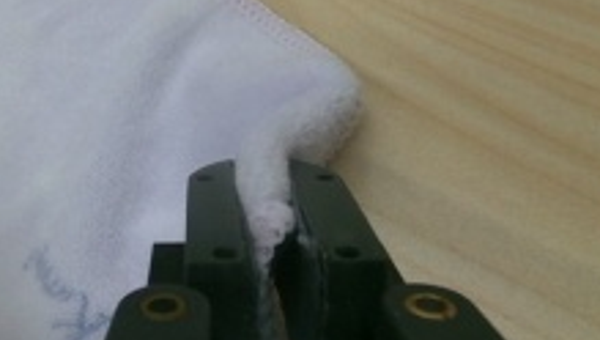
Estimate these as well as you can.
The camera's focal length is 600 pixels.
Operator: Find the distance between pixel (47, 113) and the camera. Reply in plain English.
Robot: 0.138 m, roughly.
Operator: Find the distance between pixel (239, 190) and the camera. Reply in plain English.
Robot: 0.095 m, roughly.
Operator: Find the distance between pixel (500, 53) and the camera. Reply in plain English.
Robot: 0.134 m, roughly.
Operator: Find the distance between pixel (464, 264) and the camera. Reply in plain English.
Robot: 0.113 m, roughly.
Operator: Find the distance between pixel (193, 31) and the camera. Reply in plain English.
Robot: 0.141 m, roughly.
Operator: Find the distance between pixel (387, 135) and the camera. Reply in plain English.
Robot: 0.128 m, roughly.
